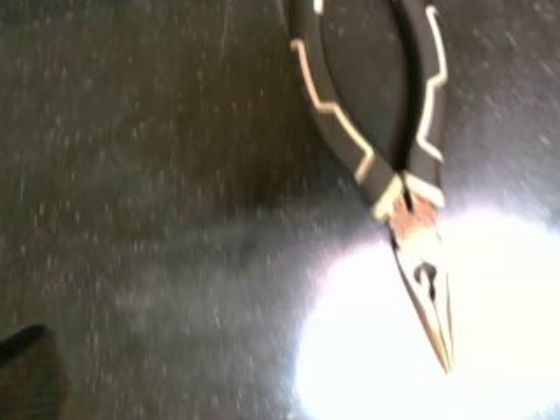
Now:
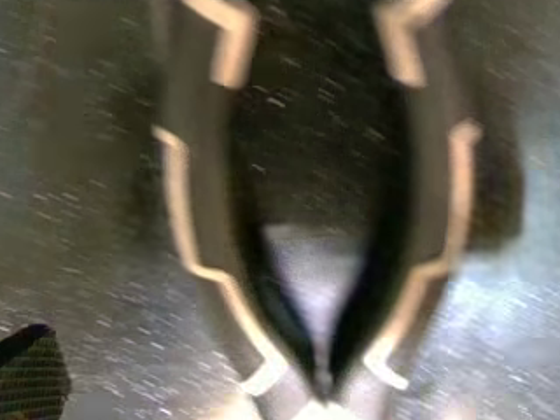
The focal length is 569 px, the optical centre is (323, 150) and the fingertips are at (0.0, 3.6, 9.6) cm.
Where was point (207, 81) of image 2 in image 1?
[311, 11]
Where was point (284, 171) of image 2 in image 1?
[352, 66]
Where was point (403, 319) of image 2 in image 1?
[429, 110]
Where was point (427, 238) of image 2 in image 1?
[429, 66]
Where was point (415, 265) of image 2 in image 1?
[427, 79]
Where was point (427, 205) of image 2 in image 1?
[424, 49]
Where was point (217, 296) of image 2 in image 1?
[333, 118]
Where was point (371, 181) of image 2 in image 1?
[397, 61]
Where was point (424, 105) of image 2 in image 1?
[408, 3]
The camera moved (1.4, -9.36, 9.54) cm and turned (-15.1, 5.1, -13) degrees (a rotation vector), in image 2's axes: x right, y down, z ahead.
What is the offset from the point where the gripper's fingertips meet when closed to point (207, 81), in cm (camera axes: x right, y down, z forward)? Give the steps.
In image 1: (311, 11)
Lens distortion: small
With the camera's turn undone = (311, 11) rotated by (15.1, -5.1, 13) degrees = (310, -168)
Parallax in y = -168 - 81 = -249 px
Pixels from centre = -168 - 150 = -318 px
Depth = (focal length · move down - pixels from centre · move ahead) / parallax = (569 · (-9.36) - (-318) · 9.54) / (-249) = (-5325.84 - (-3033.72)) / (-249) = -2292.12 / (-249) = 9.2 cm
Right of the camera = (x - centre x) · depth / focal length = (207 - 323) · 9.2 / 569 = -1.9 cm
Down from the camera = (y - centre y) · depth / focal length = (81 - 150) · 9.2 / 569 = -1.1 cm
From the fingertips = (right, down, depth) - fingertips = (-1.9, -1.1, 9.2) - (0.0, 3.6, 9.6) = (-1.9, -4.7, -0.4) cm
Would the fingertips close on that exact spot? no
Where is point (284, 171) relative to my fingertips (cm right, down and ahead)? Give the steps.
In image 1: (352, 66)
Lens distortion: small
With the camera's turn undone = (352, 66) rotated by (15.1, -5.1, 13) degrees = (339, -92)
Parallax in y = -92 - 171 = -263 px
Pixels from centre = -92 - 150 = -242 px
Depth = (focal length · move down - pixels from centre · move ahead) / parallax = (569 · (-9.36) - (-242) · 9.54) / (-263) = (-5325.84 - (-2308.68)) / (-263) = -3017.16 / (-263) = 11.5 cm
Right of the camera = (x - centre x) · depth / focal length = (284 - 323) · 11.5 / 569 = -0.8 cm
Down from the camera = (y - centre y) · depth / focal length = (171 - 150) · 11.5 / 569 = 0.4 cm
From the fingertips = (right, down, depth) - fingertips = (-0.8, 0.4, 11.5) - (0.0, 3.6, 9.6) = (-0.8, -3.2, 1.9) cm
Would the fingertips close on that exact spot? no
